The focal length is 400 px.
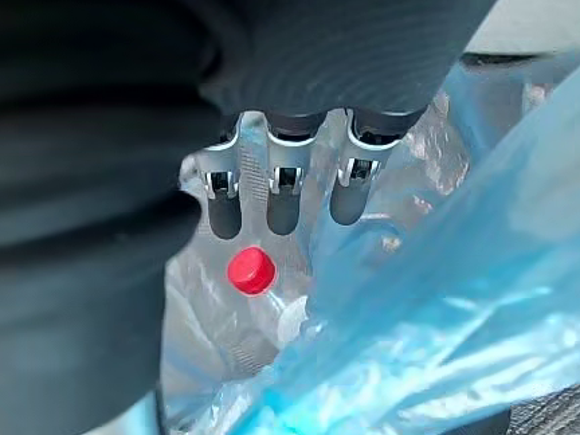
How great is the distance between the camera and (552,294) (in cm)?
10.1

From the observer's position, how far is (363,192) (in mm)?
174

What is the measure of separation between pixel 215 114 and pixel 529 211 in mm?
95

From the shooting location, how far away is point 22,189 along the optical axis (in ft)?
0.142

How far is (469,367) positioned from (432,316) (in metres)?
0.016

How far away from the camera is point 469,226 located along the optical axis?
0.441 ft

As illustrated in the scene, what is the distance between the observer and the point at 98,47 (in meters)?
0.045

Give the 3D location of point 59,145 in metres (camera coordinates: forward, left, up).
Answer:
(0.044, 0.025, 0.008)

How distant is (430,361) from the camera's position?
109 mm

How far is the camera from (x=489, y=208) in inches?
5.33

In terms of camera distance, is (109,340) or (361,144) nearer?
(109,340)

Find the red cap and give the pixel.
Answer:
(250, 269)

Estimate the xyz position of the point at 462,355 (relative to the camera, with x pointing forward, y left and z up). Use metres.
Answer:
(0.108, -0.045, -0.036)

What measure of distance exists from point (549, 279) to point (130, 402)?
0.096 m

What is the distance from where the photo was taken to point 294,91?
8.0 cm

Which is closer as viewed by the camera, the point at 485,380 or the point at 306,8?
the point at 306,8

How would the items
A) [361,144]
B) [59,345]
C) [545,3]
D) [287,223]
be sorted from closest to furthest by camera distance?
[59,345] → [361,144] → [287,223] → [545,3]
